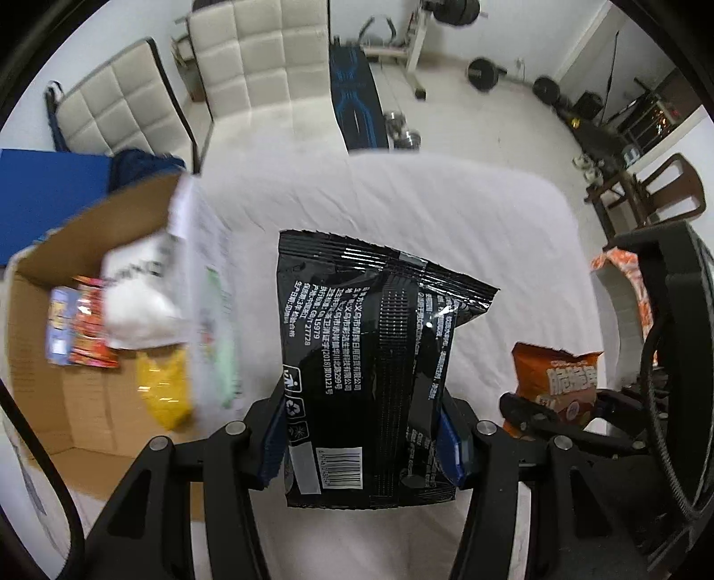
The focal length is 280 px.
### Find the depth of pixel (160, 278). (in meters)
Roughly 0.205 meters.

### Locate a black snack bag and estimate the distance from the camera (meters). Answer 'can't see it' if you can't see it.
(366, 357), 0.087 meters

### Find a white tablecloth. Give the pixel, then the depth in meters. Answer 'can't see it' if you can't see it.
(402, 201), 0.305 meters

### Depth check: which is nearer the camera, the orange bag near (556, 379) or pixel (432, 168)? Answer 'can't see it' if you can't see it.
The orange bag near (556, 379).

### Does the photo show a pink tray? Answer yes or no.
No.

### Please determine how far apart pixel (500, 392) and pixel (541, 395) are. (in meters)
Roughly 0.161 meters.

